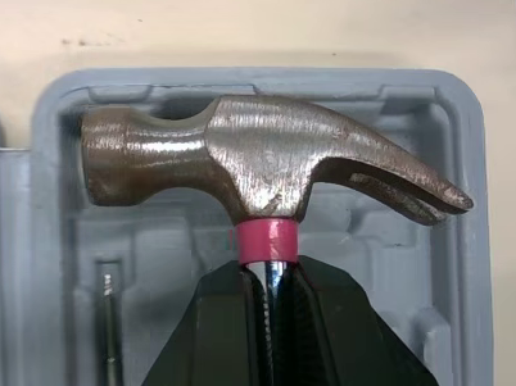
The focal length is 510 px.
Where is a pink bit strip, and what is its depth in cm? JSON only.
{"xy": [265, 239], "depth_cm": 9.7}
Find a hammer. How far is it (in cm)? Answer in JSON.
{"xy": [256, 151], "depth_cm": 9.7}
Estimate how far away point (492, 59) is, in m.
0.163
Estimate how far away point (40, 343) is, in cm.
13.5
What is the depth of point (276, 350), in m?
0.090
